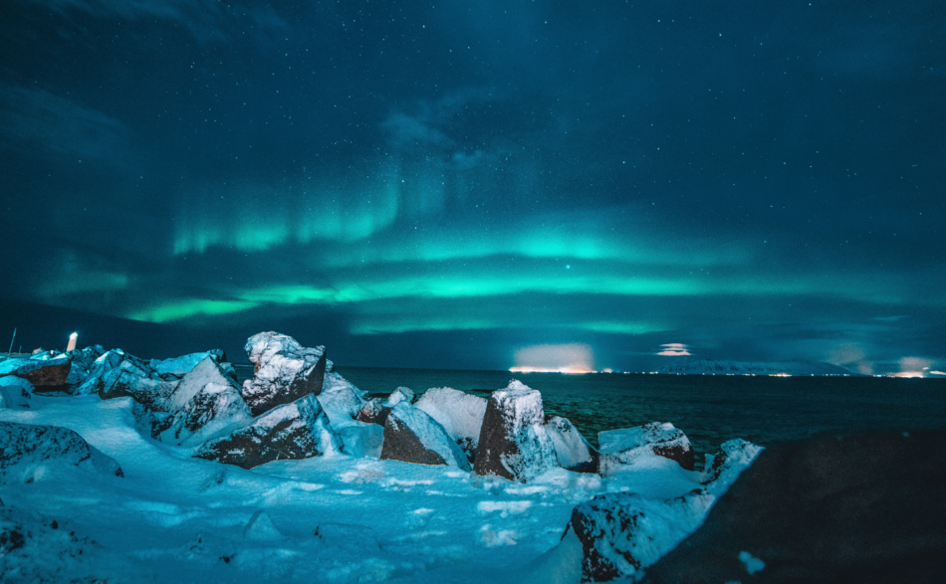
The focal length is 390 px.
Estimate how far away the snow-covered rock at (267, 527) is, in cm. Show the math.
Edge pixels: (244, 536), (285, 536)
Physical span ≈ 32.2 cm
Span in the image = 285 − 244 = 41 px
Depth = focal length × physical span / span in the image = 390 × 32.2 / 41 = 306.3 cm
